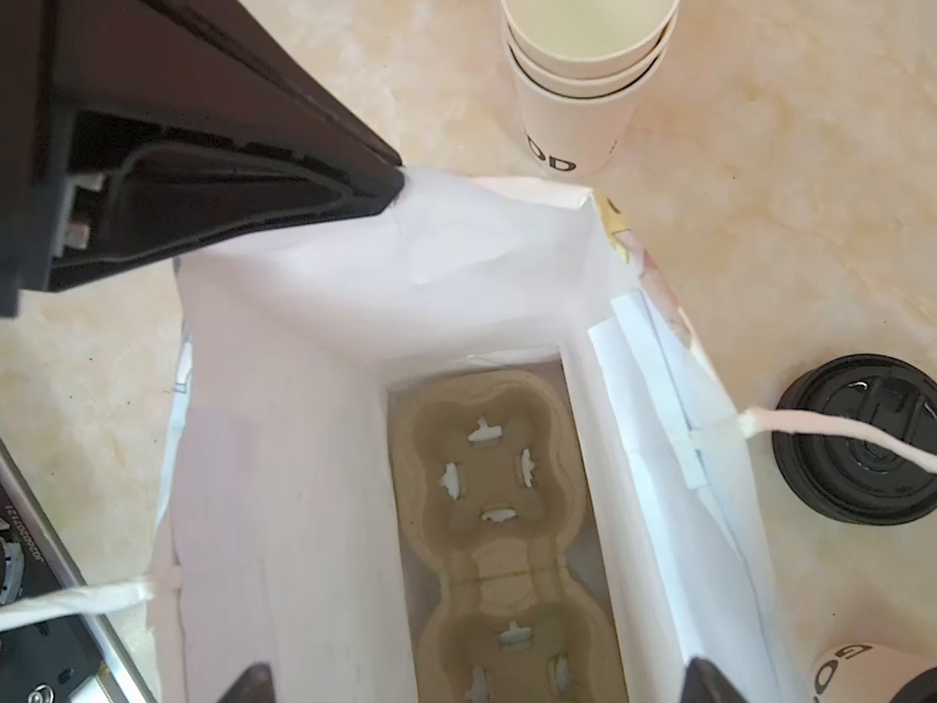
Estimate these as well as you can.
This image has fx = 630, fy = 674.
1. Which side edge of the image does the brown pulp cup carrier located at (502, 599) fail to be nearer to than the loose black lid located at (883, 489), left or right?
Right
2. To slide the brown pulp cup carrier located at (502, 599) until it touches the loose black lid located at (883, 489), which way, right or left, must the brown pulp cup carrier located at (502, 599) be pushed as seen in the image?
Right
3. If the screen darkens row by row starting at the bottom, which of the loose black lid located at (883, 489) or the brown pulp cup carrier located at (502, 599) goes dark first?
The brown pulp cup carrier
